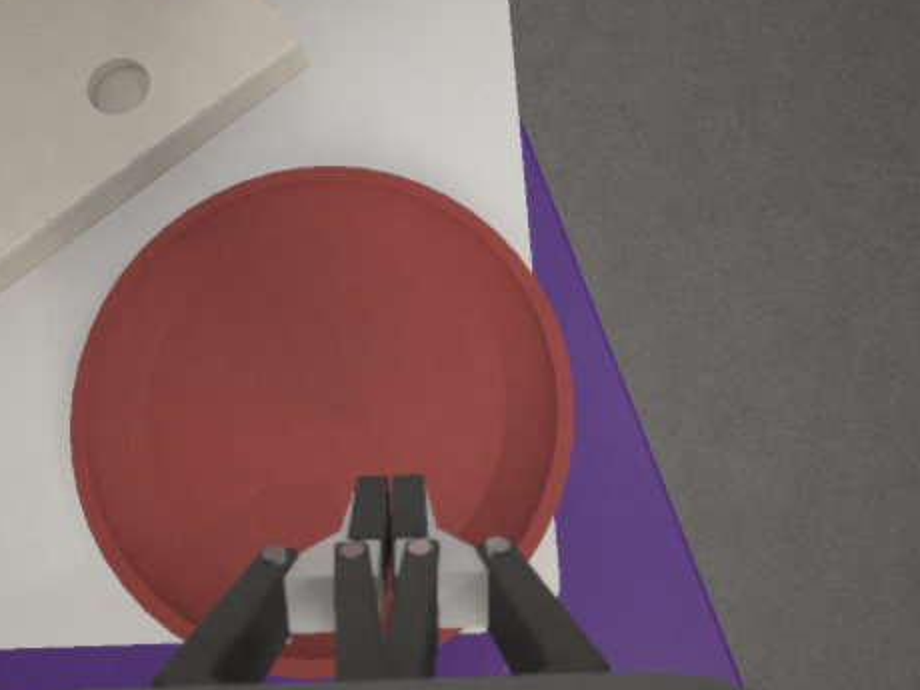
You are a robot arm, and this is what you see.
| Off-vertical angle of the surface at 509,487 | 65° |
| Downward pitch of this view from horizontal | 80° |
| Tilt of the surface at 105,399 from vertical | 57° |
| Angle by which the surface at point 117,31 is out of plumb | 90° |
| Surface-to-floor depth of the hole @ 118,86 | 0.6 cm |
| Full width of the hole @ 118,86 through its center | 2.1 cm |
